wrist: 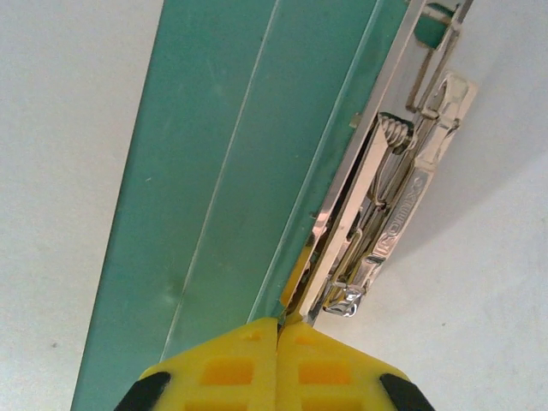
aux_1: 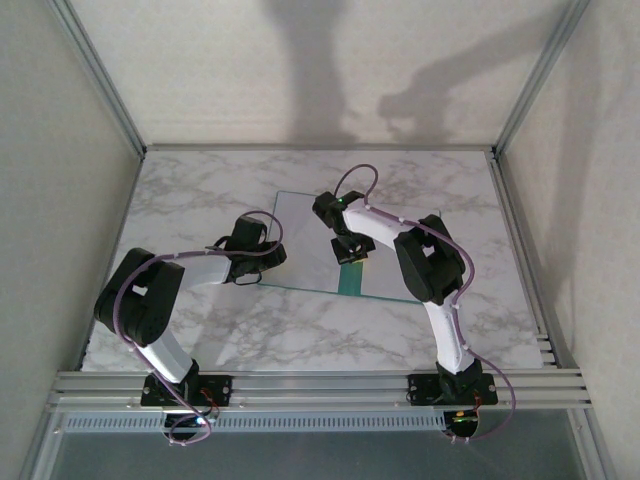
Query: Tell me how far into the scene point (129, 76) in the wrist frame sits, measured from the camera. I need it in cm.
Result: Somewhere near 6.1cm.
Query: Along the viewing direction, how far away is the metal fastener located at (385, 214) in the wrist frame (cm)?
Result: About 8.5cm.
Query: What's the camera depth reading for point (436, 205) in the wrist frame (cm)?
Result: 9.1cm.
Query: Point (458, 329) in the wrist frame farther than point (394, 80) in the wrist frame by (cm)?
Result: Just about 4.3cm.
